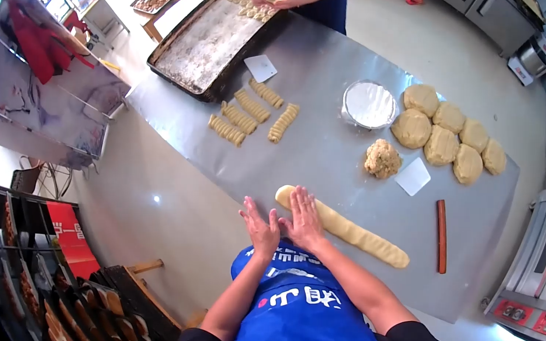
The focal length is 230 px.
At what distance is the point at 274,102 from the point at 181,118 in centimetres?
37.5

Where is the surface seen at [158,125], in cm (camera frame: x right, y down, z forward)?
(-48.1, -17.4, 84.3)

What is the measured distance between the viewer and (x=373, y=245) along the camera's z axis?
64.5 centimetres

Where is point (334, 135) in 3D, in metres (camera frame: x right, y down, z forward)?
(0.209, -0.120, 0.750)

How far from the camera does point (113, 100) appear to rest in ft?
5.605

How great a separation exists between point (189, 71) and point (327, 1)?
0.661 m

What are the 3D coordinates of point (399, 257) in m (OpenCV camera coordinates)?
(0.392, 0.290, 0.613)

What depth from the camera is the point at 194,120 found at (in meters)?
0.826

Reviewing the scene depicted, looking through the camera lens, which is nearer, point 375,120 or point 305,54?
point 375,120

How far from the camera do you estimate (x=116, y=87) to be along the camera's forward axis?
1617 millimetres

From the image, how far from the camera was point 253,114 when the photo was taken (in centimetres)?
78.6

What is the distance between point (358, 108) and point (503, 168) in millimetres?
691

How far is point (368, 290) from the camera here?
42.8 centimetres

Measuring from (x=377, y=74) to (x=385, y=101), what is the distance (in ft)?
0.445

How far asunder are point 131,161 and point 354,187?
1.861 metres

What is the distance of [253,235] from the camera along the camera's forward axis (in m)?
0.605

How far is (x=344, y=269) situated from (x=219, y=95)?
0.739 metres

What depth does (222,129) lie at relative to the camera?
0.782m

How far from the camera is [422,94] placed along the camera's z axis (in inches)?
26.63

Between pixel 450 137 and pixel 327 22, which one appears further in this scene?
pixel 327 22
